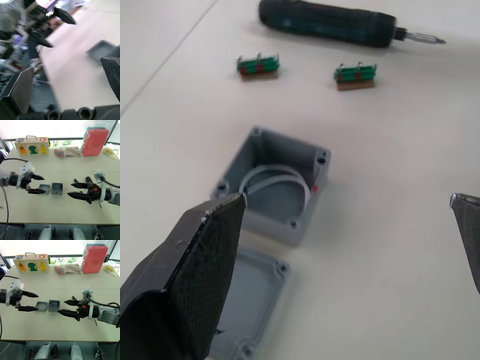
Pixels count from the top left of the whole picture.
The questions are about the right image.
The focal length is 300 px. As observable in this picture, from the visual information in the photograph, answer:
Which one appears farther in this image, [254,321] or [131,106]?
[131,106]

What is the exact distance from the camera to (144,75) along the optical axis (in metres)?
0.346

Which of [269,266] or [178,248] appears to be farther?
[269,266]

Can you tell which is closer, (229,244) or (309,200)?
(229,244)

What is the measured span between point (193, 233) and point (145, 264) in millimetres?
11

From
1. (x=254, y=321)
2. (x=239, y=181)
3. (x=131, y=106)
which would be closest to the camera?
(x=254, y=321)

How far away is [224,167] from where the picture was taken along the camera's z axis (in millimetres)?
282

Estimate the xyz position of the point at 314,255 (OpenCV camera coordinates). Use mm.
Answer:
(12, 61, 236)

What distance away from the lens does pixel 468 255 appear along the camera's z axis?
0.088 m

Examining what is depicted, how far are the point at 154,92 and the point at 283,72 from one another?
0.472 feet

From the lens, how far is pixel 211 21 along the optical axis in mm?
397

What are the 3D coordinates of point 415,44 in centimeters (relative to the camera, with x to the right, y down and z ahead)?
(15.2, -17.9, 37.8)

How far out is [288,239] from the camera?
0.237 metres

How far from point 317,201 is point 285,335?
0.356ft

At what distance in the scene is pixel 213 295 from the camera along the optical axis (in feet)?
0.244

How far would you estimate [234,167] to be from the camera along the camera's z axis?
24.1 cm

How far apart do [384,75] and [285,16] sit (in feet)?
0.464

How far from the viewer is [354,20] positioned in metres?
0.348

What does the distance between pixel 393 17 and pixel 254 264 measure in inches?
12.73

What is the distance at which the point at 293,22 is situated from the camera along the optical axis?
36.1cm

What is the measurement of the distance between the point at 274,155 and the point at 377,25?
0.214m

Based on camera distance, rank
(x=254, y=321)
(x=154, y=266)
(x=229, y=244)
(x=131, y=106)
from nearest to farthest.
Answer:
1. (x=154, y=266)
2. (x=229, y=244)
3. (x=254, y=321)
4. (x=131, y=106)

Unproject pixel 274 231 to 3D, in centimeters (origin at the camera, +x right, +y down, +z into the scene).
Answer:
(-1.9, 4.0, 23.3)
